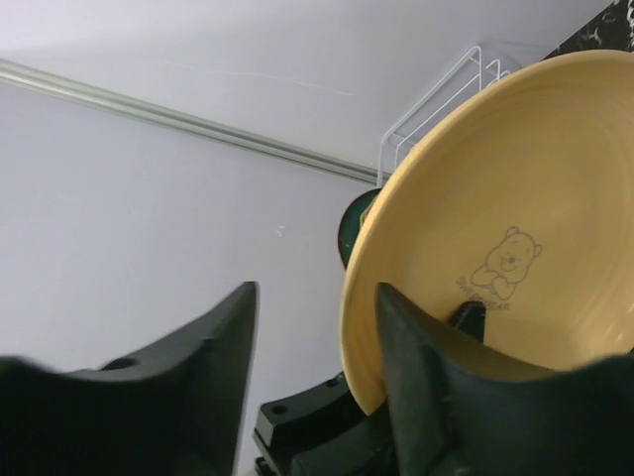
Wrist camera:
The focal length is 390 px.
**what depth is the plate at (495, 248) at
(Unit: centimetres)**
19.5 centimetres

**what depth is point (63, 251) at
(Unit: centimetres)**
70.7 centimetres

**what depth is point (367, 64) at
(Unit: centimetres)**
64.8 centimetres

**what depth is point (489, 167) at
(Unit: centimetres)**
17.3 centimetres

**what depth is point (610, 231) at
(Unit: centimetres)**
19.6 centimetres

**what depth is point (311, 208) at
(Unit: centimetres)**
90.2 centimetres

